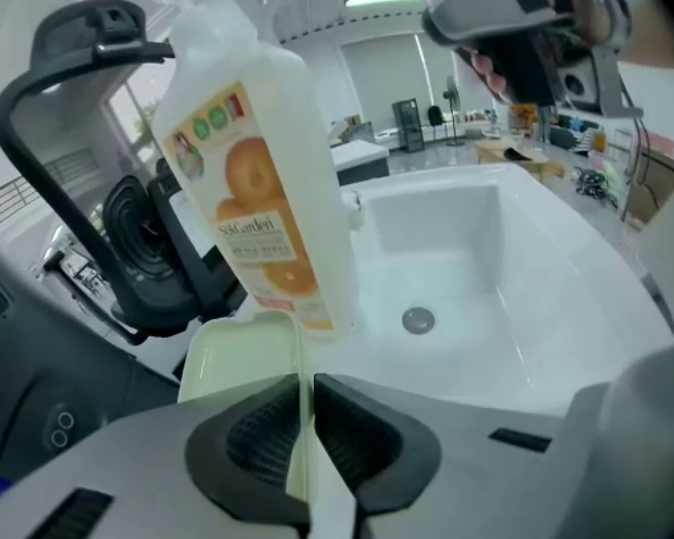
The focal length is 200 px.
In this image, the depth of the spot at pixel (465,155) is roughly 3039 millimetres.
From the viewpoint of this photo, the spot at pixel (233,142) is 85 millimetres away.
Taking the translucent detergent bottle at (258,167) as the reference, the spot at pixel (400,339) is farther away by 228 millimetres.
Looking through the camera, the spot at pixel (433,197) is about 379 millimetres away.
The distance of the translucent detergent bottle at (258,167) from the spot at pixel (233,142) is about 19 millimetres.
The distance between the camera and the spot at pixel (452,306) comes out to 336 millimetres.
